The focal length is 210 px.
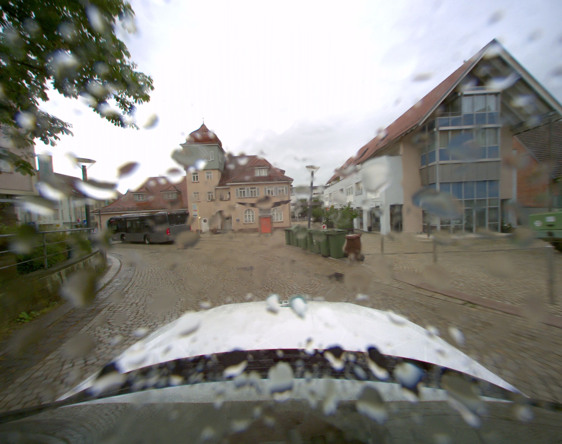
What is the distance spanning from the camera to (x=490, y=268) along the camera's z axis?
559cm

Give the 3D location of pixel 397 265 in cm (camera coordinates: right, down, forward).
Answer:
(349, 137, 651)

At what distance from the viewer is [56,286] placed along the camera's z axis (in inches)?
178

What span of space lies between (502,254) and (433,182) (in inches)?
486

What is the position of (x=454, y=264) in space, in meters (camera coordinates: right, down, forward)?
(5.00, 1.28, 6.20)

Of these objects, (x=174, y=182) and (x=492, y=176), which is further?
(x=174, y=182)

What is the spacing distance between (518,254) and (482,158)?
14.1 metres

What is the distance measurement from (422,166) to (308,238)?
15.6 meters

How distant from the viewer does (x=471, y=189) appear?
17.5 m

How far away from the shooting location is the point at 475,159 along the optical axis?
1726 cm

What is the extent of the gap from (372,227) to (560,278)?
970 inches

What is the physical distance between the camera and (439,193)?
1749cm

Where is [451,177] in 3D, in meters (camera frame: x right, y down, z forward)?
(13.75, -3.49, 17.31)

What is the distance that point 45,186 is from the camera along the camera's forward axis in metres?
13.3

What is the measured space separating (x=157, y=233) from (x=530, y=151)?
139ft

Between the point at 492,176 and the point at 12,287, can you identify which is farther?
the point at 492,176

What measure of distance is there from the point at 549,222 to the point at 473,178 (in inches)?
515

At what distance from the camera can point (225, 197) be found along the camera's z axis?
3279 cm

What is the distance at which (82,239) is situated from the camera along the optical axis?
266 inches

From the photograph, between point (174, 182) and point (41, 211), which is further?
point (41, 211)

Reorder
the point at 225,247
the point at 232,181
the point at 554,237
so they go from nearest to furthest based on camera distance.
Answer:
the point at 554,237
the point at 225,247
the point at 232,181

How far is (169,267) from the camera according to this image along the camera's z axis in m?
8.37

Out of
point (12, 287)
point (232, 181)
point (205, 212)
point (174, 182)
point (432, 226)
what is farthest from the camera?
point (174, 182)
